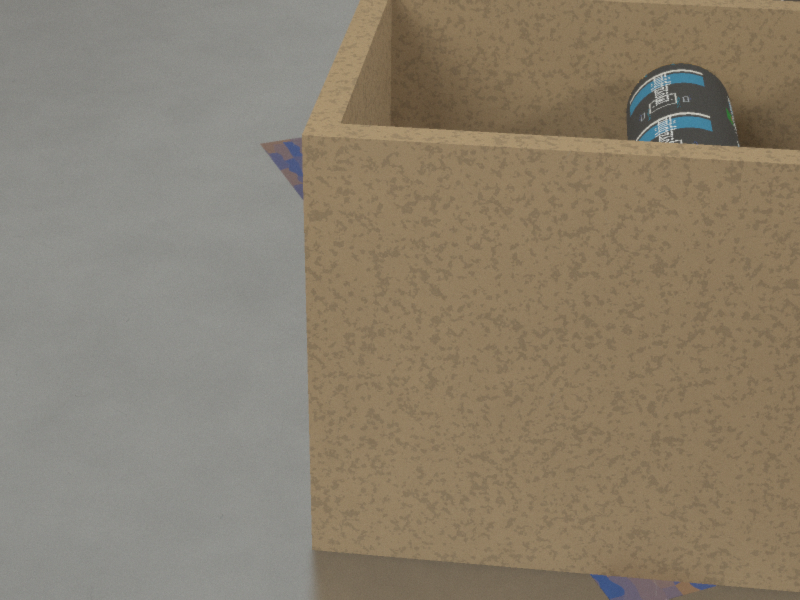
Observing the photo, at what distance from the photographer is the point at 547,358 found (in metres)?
0.673

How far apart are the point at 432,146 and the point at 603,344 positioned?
118 millimetres

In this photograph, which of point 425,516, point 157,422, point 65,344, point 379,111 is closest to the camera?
point 425,516

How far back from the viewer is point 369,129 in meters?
0.639

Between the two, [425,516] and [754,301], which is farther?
[425,516]

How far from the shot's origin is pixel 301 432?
2.721 feet

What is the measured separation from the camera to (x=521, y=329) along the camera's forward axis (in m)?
0.667

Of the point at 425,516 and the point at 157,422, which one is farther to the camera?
the point at 157,422

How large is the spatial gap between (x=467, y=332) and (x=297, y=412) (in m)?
0.201

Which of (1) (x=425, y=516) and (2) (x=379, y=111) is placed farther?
(2) (x=379, y=111)

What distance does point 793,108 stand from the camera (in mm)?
797

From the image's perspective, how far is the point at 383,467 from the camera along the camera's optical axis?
0.714 metres

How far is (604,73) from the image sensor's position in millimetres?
800

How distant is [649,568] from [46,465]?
0.316 m

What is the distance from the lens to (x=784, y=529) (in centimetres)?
70.4

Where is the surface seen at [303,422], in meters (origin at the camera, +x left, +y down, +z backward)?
(0.053, 0.067, -0.838)

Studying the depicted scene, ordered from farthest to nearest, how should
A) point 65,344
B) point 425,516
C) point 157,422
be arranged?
point 65,344 → point 157,422 → point 425,516

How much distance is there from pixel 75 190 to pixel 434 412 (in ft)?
1.563

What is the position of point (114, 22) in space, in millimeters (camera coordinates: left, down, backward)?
(257, -250, -1377)

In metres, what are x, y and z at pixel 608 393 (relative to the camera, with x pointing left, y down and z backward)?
(-0.093, 0.041, -0.678)

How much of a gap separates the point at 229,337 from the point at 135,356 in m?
0.057

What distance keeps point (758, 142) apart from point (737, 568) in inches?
9.07

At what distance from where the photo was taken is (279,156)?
1.134 m
